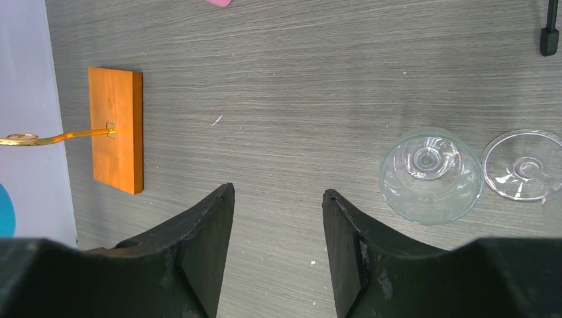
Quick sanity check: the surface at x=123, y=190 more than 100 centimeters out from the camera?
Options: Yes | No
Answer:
No
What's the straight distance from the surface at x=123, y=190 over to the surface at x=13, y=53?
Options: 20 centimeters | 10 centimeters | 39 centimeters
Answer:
39 centimeters
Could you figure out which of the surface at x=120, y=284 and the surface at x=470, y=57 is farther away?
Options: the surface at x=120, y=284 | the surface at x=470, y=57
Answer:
the surface at x=470, y=57
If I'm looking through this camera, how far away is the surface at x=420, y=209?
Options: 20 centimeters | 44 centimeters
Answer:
20 centimeters
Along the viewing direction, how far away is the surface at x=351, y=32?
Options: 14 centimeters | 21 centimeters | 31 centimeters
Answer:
31 centimeters
